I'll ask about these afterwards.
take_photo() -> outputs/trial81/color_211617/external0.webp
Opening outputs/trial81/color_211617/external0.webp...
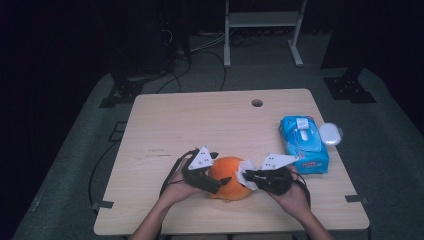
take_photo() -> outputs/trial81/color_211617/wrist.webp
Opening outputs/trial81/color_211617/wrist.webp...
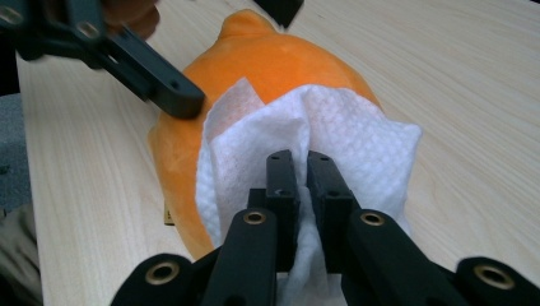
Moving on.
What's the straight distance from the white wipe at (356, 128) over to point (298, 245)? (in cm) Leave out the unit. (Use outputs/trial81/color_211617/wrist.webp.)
5.7
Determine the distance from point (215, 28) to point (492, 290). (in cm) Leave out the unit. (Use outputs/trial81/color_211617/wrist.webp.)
36.3
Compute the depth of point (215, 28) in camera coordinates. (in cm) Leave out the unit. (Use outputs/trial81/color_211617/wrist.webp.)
34.5
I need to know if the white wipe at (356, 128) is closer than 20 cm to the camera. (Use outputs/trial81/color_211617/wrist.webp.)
Yes
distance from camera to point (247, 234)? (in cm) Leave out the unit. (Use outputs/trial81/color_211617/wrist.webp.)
6.2
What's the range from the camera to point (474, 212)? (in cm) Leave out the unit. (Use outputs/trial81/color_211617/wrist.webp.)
18.4
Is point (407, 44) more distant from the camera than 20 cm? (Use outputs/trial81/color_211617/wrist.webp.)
Yes
